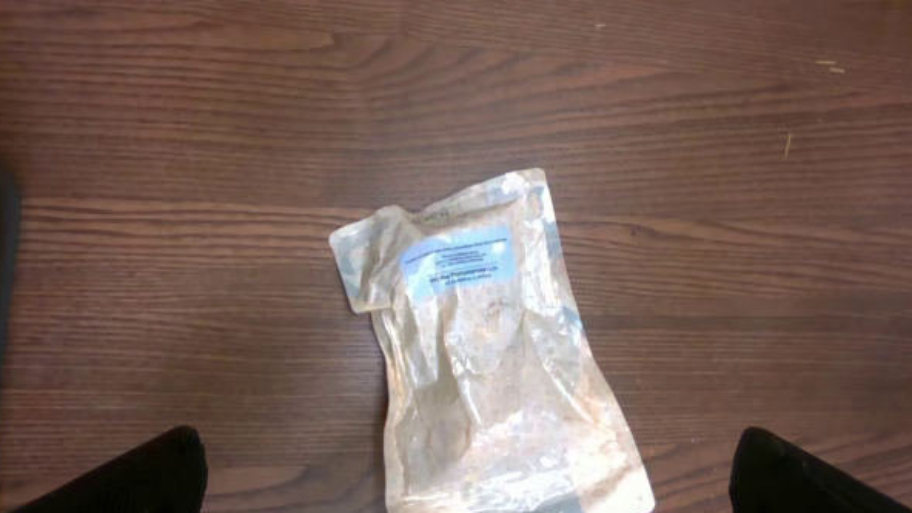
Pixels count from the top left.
(1) Where do I need to move, side to side and up and down, to be pointing at the bag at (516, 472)? Give it in meters. Tell me briefly.
Solution: Correction is 0.034 m to the right and 0.162 m down.
(2) how far do I still have to push forward to be even with the bag
Give it in meters. Tell me briefly.
Solution: Looks like 0.146 m.
(3) Along the gripper's forward direction, how far do the fingertips have left to the label? Give it in meters. Tell me briefly.
Solution: Close to 0.209 m.
(4) aligned with the label within 0.03 m? Return a boolean.
Solution: False
